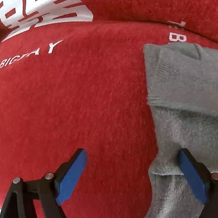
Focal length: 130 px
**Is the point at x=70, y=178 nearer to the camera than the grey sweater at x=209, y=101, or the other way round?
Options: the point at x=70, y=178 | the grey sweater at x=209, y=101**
the point at x=70, y=178

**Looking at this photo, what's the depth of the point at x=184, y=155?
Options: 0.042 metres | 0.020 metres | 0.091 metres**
0.091 metres

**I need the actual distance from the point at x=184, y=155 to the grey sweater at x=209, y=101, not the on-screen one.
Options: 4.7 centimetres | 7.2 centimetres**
7.2 centimetres

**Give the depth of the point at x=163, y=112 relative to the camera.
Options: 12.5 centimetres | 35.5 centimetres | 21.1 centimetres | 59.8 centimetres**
12.5 centimetres

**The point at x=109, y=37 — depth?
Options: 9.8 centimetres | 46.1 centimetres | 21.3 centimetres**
21.3 centimetres

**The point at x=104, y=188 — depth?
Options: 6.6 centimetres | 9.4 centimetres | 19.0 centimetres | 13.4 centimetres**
13.4 centimetres

